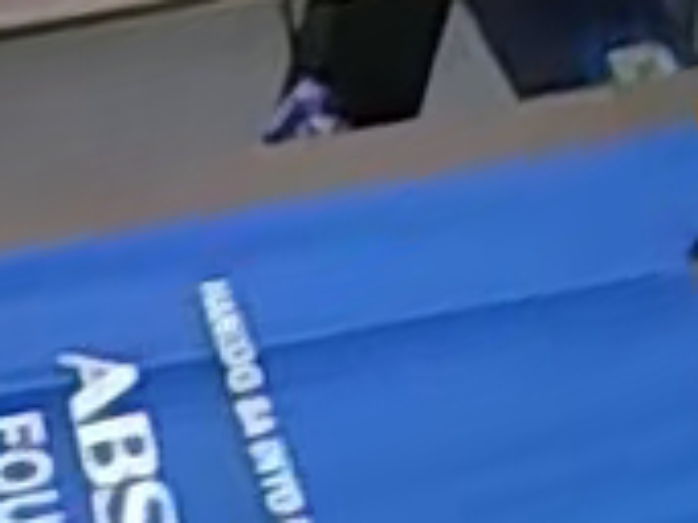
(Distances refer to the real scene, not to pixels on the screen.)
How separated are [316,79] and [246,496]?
2.496 feet

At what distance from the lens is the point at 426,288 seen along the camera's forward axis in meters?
0.779

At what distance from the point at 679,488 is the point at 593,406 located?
4.2 cm

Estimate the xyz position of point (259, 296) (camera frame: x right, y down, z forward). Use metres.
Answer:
(-0.030, 0.012, 0.770)

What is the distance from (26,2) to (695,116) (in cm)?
27.5

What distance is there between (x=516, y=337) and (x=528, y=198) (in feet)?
0.220

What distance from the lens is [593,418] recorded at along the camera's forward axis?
731 mm

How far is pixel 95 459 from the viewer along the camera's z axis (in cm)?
72.5

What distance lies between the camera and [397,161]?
847mm

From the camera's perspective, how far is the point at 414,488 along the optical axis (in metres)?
0.709

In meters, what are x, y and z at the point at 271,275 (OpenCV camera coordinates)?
(-0.026, 0.005, 0.783)

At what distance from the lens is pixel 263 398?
2.438 ft

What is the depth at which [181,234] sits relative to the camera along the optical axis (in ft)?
2.609

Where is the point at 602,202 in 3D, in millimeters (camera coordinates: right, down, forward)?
(85, -20, 803)

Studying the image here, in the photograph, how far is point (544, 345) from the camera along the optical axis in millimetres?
755

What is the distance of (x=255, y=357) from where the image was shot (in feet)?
2.465

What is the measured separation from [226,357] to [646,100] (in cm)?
20.8
